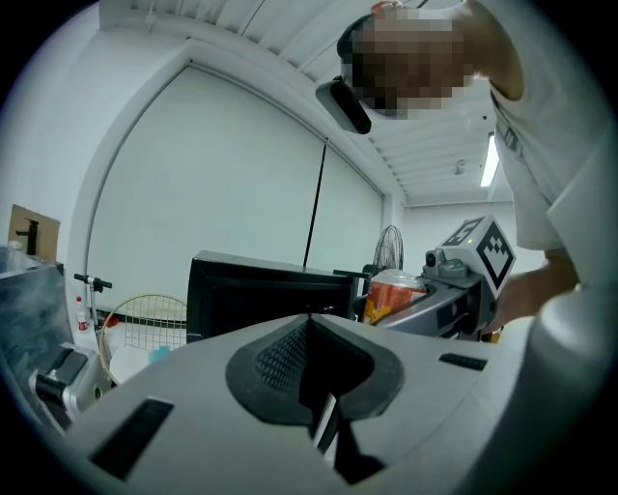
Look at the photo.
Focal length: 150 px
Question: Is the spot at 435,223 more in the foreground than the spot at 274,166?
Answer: no

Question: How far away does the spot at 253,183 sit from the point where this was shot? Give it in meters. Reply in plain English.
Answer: The spot at 253,183 lies at roughly 1.09 m from the camera.

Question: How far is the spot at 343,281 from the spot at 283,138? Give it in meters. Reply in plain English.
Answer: The spot at 343,281 and the spot at 283,138 are 1.49 m apart.

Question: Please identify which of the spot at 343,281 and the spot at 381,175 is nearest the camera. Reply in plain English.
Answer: Out of the spot at 343,281 and the spot at 381,175, closest to the camera is the spot at 343,281.

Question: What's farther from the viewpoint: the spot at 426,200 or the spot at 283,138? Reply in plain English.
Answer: Of the spot at 426,200 and the spot at 283,138, the more distant from the viewpoint is the spot at 426,200.

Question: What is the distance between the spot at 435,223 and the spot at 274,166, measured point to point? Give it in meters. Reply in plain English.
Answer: The spot at 274,166 lies at a distance from the spot at 435,223 of about 3.35 m.

